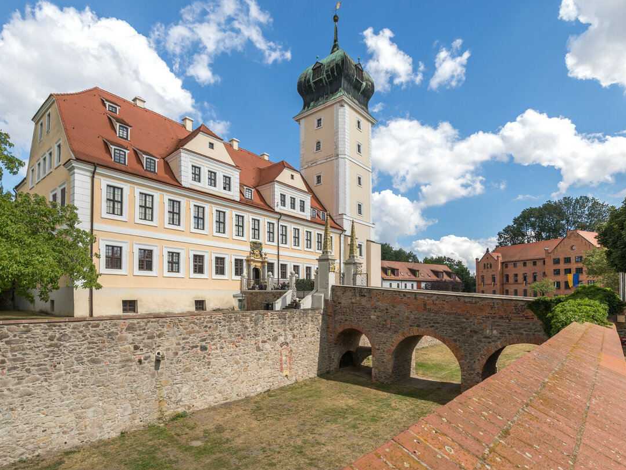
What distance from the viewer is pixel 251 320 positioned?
1574 cm

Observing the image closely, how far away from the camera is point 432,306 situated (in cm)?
1691

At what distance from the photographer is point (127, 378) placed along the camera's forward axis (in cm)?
1157

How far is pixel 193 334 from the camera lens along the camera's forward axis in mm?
13448

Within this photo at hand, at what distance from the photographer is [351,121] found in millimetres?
36488

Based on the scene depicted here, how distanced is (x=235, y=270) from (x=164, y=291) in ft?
17.7

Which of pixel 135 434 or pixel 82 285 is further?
pixel 82 285

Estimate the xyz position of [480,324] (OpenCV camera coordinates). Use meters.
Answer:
(7.15, 3.84, 15.61)

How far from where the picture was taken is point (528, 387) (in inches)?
116

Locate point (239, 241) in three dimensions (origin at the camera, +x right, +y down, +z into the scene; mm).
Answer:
(-5191, 471, 25307)

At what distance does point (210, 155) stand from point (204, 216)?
439cm

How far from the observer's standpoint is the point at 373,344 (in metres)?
18.5

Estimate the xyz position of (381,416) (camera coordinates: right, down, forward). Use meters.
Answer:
(2.63, 6.99, 14.01)

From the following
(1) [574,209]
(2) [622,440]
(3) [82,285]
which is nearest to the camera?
(2) [622,440]

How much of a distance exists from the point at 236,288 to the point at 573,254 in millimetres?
55060

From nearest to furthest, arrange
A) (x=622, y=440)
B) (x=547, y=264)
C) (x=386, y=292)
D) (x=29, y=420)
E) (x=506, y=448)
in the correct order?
(x=506, y=448), (x=622, y=440), (x=29, y=420), (x=386, y=292), (x=547, y=264)

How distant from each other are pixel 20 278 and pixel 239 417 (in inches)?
346

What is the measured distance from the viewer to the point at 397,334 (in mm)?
17841

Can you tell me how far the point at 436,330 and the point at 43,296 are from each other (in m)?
15.9

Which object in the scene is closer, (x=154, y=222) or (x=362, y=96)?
(x=154, y=222)

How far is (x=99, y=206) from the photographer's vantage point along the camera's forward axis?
1846 centimetres

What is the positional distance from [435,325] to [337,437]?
7217 mm

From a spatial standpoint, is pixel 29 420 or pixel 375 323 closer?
pixel 29 420
